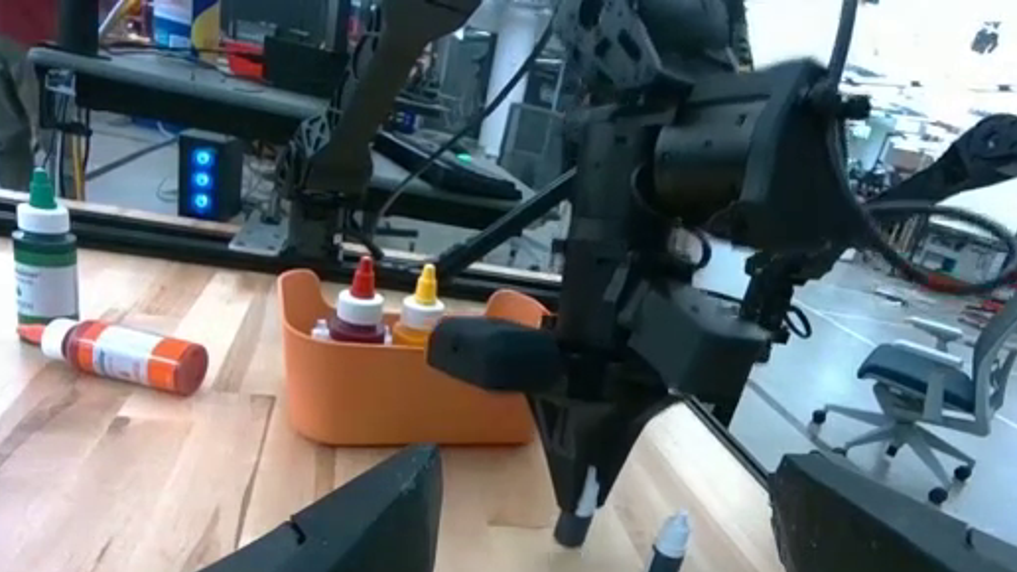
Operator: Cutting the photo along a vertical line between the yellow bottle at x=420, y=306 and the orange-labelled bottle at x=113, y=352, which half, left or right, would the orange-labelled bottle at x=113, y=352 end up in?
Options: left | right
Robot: left
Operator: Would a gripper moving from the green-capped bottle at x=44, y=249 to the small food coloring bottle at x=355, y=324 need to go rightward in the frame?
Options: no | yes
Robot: yes
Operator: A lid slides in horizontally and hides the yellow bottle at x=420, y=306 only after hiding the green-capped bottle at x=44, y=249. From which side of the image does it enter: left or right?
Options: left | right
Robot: left
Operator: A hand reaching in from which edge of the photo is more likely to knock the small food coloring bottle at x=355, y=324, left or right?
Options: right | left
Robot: left
